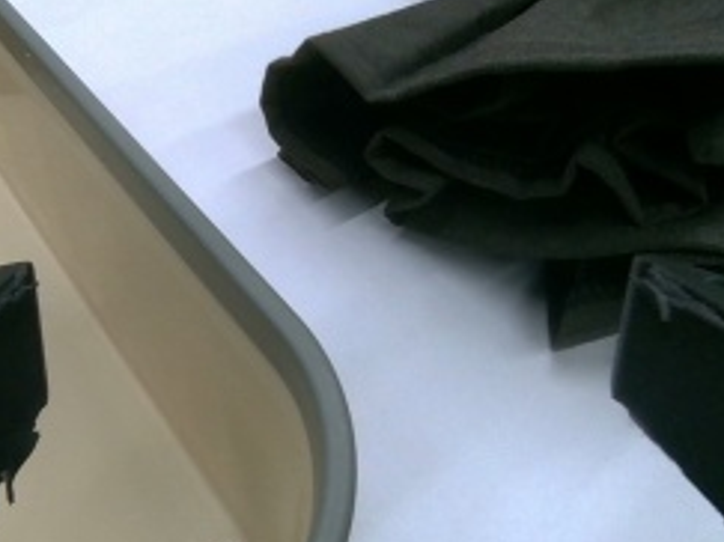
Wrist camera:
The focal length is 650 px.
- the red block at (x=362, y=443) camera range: Not visible
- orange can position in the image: Orange can not found
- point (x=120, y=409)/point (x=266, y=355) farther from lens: Point (x=120, y=409)
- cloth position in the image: (x=582, y=117)
